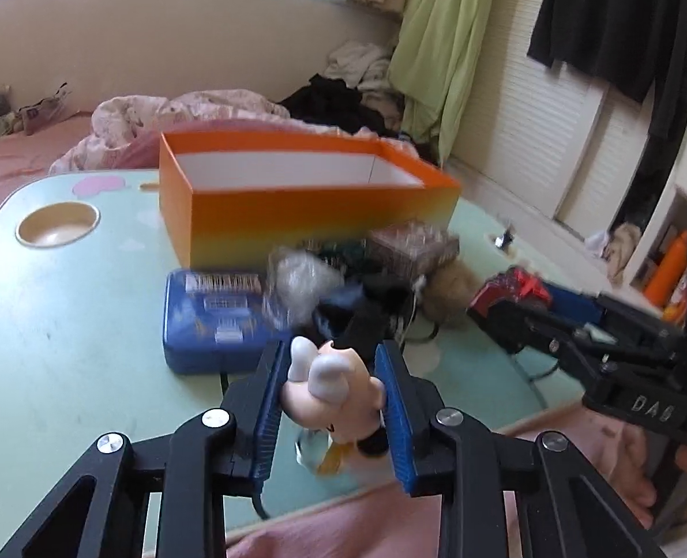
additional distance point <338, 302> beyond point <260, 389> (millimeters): 62
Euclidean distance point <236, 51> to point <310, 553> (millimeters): 1432
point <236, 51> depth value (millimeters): 1097
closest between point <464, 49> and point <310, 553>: point <310, 553>
